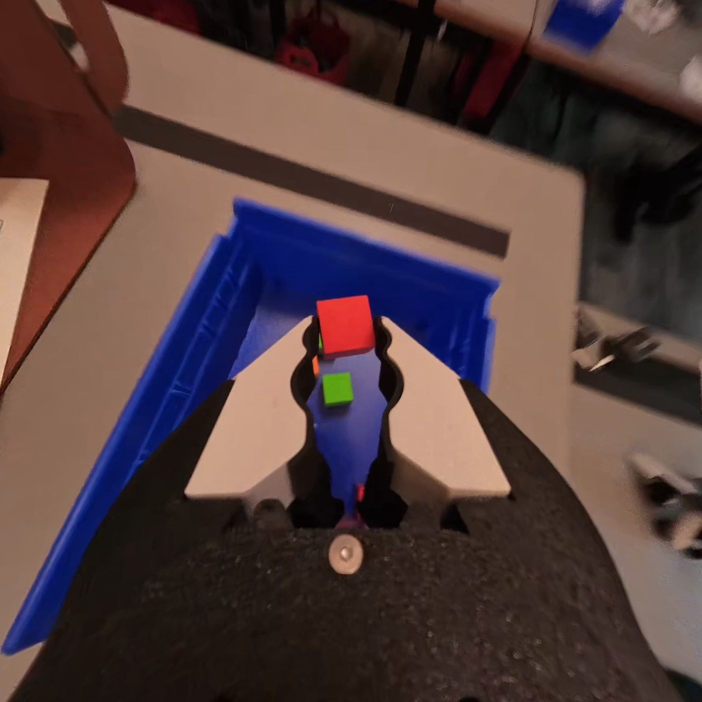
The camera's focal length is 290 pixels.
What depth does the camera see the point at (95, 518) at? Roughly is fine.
about 16 centimetres
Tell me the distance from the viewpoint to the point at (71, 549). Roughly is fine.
about 15 centimetres
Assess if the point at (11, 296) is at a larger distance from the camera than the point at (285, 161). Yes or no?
no
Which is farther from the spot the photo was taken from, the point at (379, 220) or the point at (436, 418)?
the point at (379, 220)
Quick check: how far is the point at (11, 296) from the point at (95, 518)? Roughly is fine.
about 25 centimetres
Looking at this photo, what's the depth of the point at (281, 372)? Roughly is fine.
about 10 centimetres
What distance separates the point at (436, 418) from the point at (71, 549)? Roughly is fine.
about 20 centimetres
